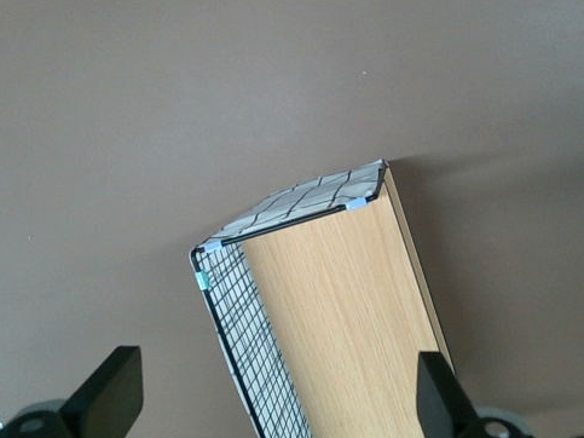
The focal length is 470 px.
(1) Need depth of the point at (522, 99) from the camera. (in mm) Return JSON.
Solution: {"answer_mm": 519}
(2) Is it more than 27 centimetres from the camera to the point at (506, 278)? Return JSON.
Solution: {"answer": true}
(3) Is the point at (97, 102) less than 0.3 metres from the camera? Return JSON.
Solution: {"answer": false}
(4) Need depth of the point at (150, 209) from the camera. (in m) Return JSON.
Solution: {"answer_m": 0.643}
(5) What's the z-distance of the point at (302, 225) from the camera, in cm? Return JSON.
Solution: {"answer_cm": 47.3}
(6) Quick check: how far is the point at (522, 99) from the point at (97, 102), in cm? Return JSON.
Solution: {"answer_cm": 53.6}
